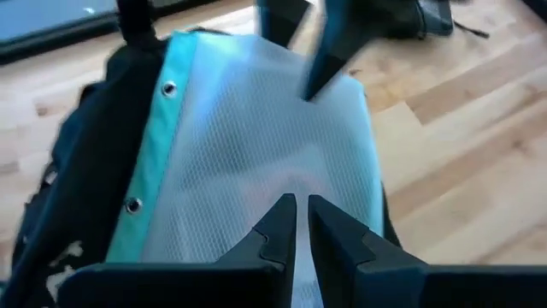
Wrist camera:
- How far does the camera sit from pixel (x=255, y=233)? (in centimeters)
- 7.0 cm
